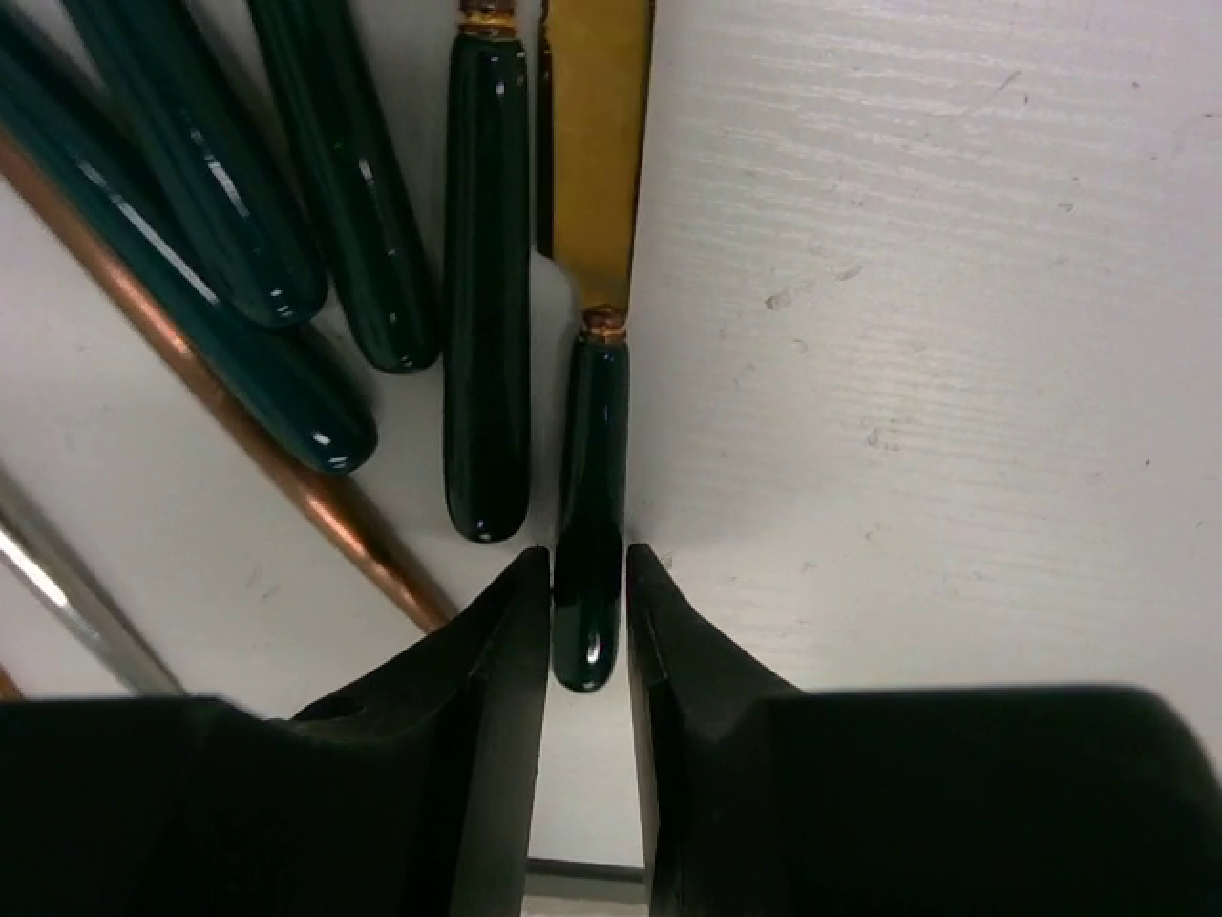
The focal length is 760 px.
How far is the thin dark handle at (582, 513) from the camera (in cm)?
14.5
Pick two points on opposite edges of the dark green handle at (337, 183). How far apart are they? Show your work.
True span ≈ 1.4 cm
Opposite edges: (305, 194), (396, 165)
Apparent span = sqrt((396 - 305)^2 + (194 - 165)^2) = 96 px
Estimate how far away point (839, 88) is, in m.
0.106
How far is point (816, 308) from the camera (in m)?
0.124
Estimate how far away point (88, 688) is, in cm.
18.2
